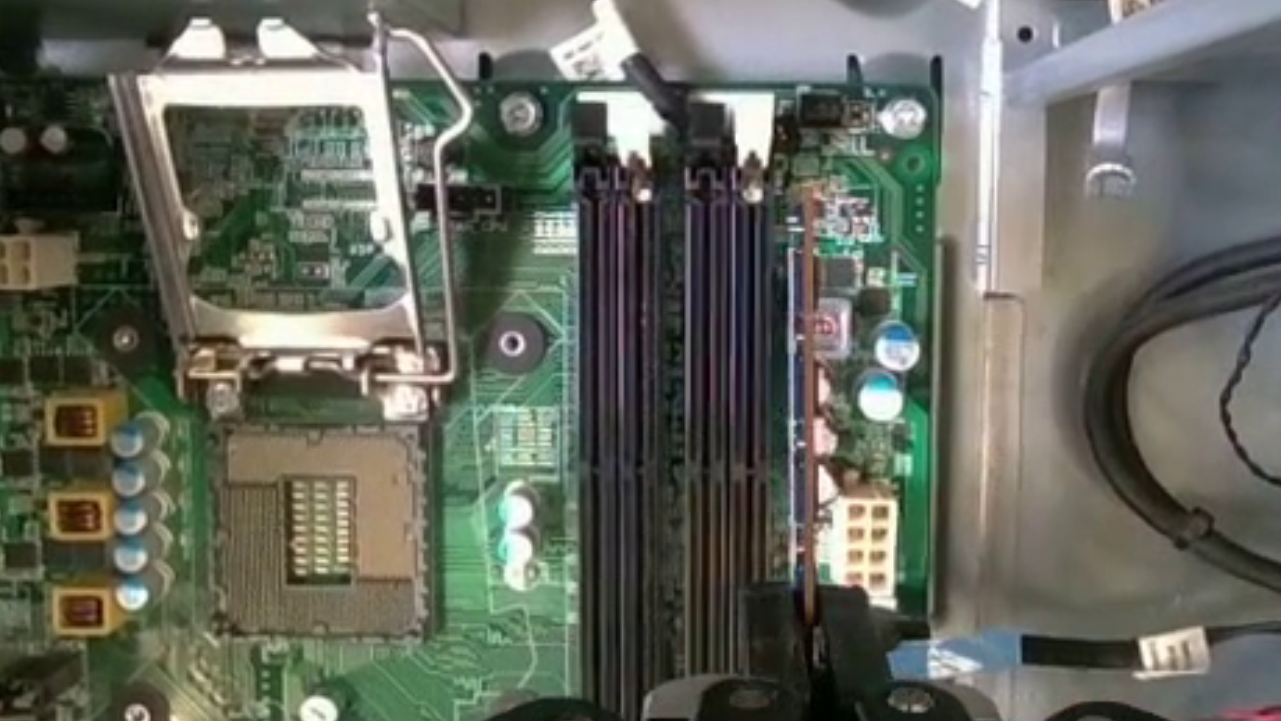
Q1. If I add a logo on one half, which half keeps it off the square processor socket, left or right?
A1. right

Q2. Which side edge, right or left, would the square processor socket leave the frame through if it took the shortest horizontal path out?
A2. left

